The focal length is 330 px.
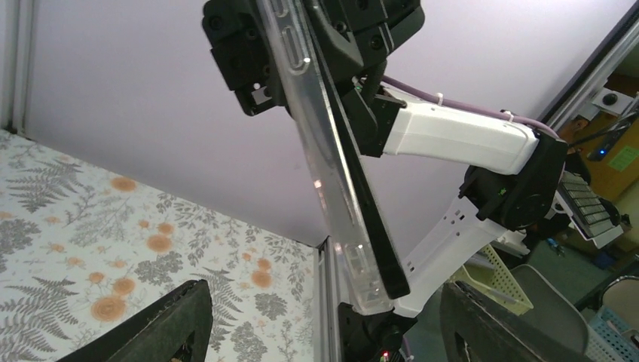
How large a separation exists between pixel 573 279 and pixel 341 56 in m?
4.224

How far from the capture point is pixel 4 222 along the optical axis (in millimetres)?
480

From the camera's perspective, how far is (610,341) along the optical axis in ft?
3.655

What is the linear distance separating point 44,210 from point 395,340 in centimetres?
60.1

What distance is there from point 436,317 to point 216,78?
0.732 meters

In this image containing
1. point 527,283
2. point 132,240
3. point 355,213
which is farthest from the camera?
point 527,283

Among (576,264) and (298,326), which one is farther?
(576,264)

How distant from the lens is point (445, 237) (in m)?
0.437

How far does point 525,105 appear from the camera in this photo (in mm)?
692

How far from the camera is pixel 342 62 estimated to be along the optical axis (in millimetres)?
151

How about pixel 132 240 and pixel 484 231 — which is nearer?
pixel 484 231

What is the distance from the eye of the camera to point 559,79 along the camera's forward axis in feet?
2.200

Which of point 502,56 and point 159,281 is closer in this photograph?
point 159,281

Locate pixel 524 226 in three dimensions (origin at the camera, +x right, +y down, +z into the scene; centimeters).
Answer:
(25.2, 5.8, 40.1)

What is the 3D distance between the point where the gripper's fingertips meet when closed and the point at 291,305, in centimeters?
54.9

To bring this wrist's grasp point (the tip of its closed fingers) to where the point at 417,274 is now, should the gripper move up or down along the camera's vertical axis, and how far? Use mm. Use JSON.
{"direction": "down", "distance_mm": 98}

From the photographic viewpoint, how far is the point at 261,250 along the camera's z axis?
0.690m

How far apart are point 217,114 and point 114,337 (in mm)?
675

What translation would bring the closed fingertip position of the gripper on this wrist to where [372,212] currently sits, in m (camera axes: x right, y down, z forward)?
(0.013, -0.025, 0.001)

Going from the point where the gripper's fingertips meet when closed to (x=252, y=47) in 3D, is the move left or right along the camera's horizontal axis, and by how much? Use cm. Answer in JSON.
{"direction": "left", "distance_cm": 4.1}

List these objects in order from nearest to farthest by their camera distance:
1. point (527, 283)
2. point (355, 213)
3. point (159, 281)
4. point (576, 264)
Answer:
point (355, 213)
point (159, 281)
point (527, 283)
point (576, 264)

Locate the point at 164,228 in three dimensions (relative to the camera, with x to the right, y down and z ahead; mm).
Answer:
(-297, 91, 616)

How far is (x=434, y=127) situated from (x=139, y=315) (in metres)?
0.304

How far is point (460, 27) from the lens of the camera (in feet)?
2.027

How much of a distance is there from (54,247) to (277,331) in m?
0.365

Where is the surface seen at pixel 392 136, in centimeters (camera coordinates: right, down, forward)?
(6.8, -4.2, 31.0)

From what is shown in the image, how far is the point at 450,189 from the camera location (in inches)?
31.28
